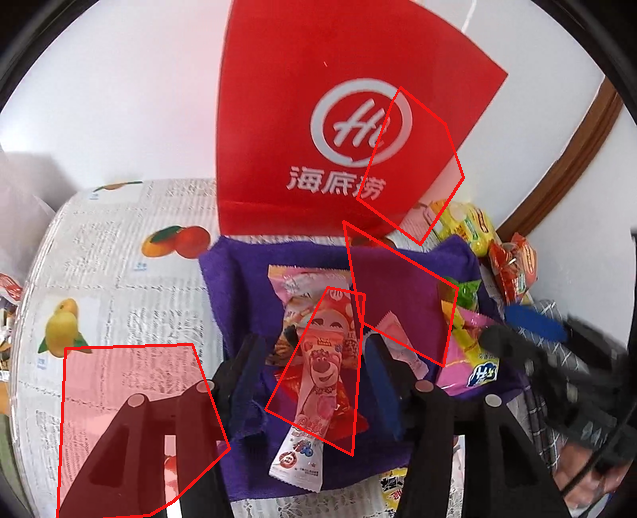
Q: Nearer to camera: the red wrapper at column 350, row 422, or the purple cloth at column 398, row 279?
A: The red wrapper.
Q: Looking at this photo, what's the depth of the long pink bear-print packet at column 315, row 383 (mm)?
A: 150 mm.
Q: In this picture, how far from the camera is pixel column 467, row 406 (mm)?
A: 66 mm.
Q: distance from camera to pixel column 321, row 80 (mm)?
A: 127 mm.
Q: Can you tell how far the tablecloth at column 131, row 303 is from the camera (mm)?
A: 188 mm.
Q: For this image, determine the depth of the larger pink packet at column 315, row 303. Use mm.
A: 180 mm.
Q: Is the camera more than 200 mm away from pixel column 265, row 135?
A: No.
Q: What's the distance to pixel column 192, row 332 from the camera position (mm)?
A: 193 mm.
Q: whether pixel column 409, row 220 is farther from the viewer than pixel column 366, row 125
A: Yes.
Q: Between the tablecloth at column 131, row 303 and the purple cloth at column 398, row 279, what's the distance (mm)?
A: 290 mm.
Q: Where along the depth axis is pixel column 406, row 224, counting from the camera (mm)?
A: 370 mm.
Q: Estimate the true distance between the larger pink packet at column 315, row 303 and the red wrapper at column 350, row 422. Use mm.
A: 99 mm.
